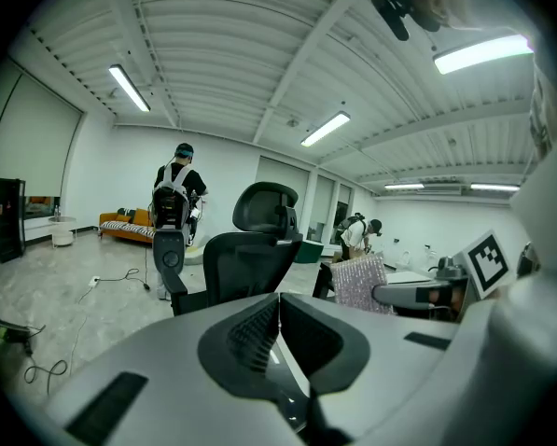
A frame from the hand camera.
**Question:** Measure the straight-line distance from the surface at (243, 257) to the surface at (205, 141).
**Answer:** ~357 centimetres

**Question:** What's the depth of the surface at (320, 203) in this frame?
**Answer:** ~436 centimetres

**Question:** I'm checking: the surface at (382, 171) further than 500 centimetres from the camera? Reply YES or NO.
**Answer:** NO

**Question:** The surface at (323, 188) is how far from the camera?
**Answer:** ~433 centimetres

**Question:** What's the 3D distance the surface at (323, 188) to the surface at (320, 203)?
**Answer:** ~49 centimetres

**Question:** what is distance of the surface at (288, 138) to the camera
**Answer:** ~297 centimetres

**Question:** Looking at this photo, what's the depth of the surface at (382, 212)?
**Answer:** ~443 centimetres

